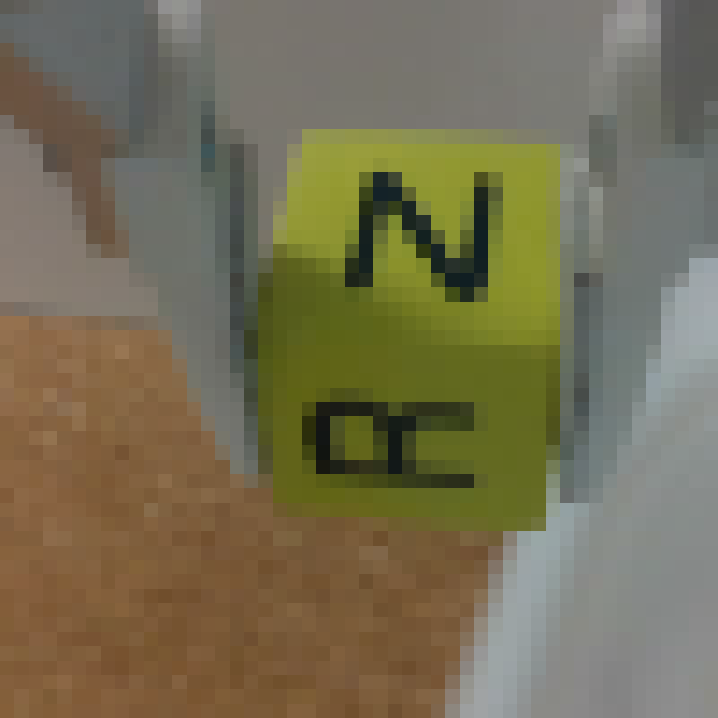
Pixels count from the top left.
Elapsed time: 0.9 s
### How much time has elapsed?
The elapsed time is 0.9 seconds.

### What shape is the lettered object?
A cube.

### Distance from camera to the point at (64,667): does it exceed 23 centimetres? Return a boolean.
true

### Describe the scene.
A gripper with two grey fingers holds a yellow-green cube marked with the black letters N and R. Below is a speckled brown surface, with a pale, smooth object at the lower right. The background is grey and blurry.

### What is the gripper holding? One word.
Cube

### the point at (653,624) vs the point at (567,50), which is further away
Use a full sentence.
Given the point at (653,624) and the point at (567,50), the farther one from the lens is the point at (567,50).

